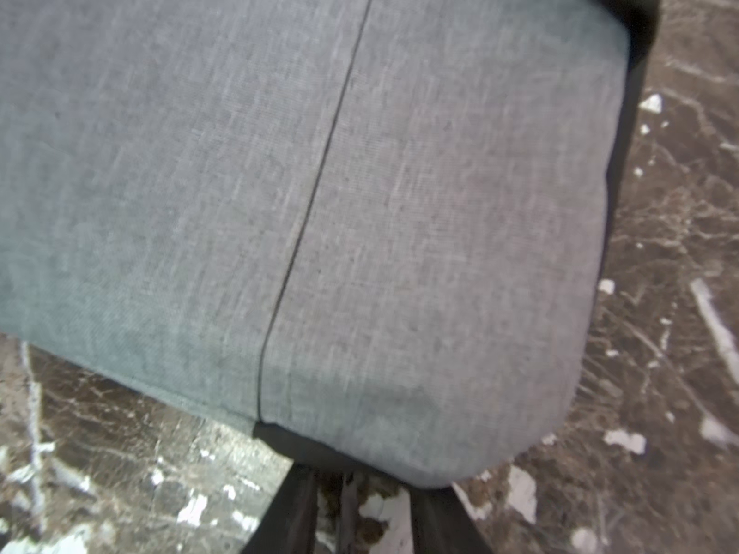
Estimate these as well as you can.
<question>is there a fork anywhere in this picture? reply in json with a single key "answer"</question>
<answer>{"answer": "no"}</answer>
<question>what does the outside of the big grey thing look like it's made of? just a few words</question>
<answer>woven grey fabric</answer>
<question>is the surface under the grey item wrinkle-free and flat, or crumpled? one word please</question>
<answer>flat</answer>
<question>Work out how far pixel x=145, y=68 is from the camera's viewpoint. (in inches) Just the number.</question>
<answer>3.1</answer>
